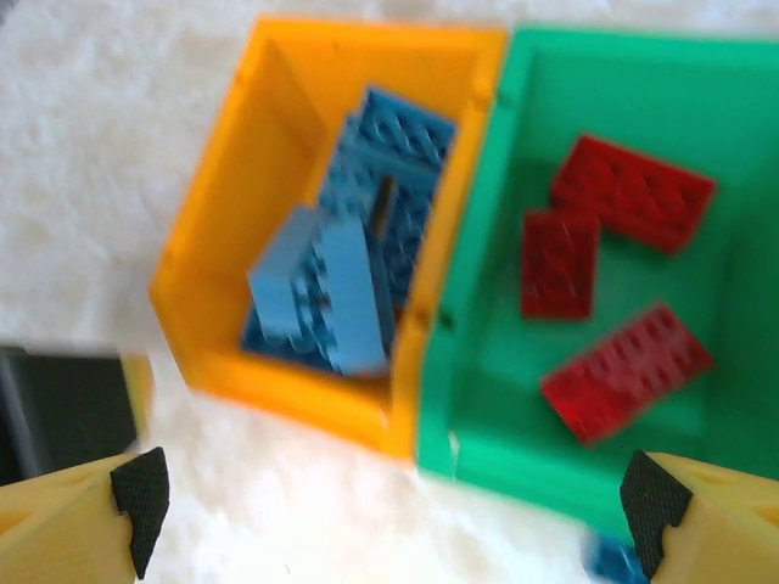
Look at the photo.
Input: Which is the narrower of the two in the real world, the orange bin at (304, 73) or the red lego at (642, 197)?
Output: the red lego
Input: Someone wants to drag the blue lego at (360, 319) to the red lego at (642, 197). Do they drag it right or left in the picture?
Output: right
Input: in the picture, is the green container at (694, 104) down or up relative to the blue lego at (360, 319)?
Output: up
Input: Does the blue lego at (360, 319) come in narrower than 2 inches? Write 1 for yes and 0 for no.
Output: 1
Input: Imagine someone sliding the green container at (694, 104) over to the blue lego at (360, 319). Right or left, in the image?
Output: left
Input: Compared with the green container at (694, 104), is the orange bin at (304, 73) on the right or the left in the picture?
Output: left
